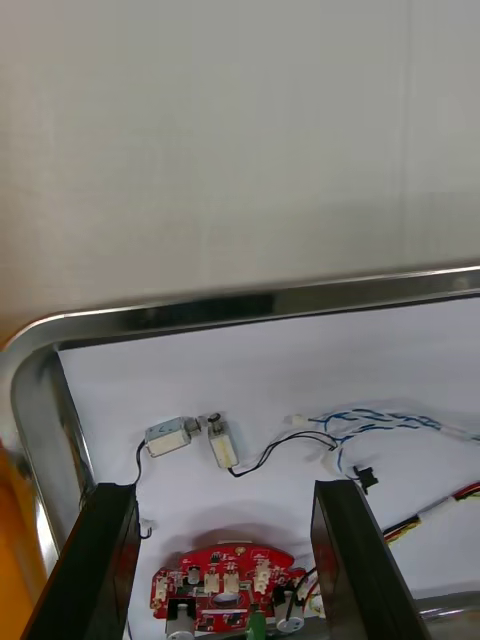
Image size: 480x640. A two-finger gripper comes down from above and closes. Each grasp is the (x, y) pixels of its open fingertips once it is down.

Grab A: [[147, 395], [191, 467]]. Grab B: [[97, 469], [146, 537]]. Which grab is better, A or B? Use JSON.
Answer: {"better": "A", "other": "misses"}

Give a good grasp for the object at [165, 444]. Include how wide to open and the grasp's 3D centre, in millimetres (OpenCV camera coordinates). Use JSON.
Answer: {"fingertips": [[160, 404], [186, 456]], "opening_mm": 34, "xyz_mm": [-29, 62, 201]}

